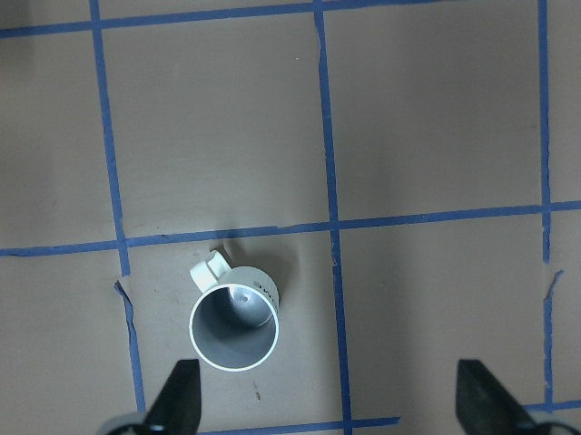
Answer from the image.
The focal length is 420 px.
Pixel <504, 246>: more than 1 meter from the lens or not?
No
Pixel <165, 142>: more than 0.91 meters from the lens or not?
No
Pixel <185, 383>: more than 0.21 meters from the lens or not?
No
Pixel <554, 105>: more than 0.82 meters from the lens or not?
No
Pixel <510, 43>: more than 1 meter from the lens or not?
No
